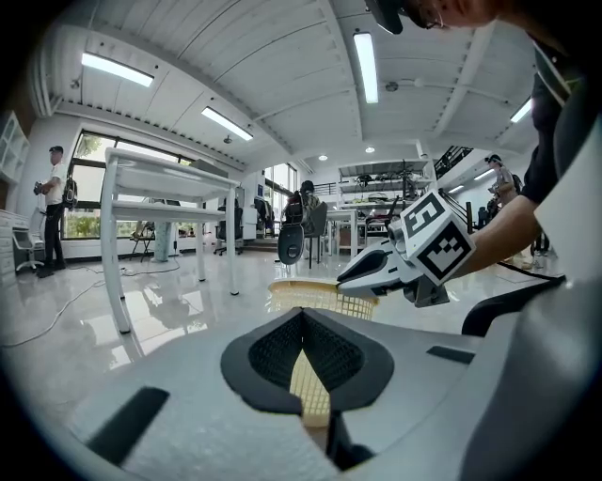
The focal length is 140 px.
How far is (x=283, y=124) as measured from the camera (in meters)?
2.749

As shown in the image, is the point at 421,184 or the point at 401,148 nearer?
the point at 421,184

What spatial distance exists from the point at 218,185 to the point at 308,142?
11.837 feet

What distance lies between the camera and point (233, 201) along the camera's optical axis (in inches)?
36.13

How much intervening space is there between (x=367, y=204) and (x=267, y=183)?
4.152 metres

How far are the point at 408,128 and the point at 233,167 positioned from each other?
522.5 cm

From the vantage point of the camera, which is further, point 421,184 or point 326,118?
point 326,118

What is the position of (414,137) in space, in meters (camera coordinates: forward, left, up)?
(2.468, -2.781, 2.423)

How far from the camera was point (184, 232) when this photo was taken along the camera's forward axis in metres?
3.088

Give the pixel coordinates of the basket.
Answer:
(324, 296)

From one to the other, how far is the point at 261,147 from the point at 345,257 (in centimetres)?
375.3

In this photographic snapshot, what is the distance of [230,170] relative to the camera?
426.5cm

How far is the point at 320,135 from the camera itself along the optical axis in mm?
3179

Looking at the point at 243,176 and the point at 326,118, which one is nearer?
the point at 326,118

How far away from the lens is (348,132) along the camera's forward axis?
9.782 feet

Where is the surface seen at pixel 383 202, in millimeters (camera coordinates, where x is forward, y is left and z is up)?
(2503, -1624, 674)

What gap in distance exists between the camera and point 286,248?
1630 mm

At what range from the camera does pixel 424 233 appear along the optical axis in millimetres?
118
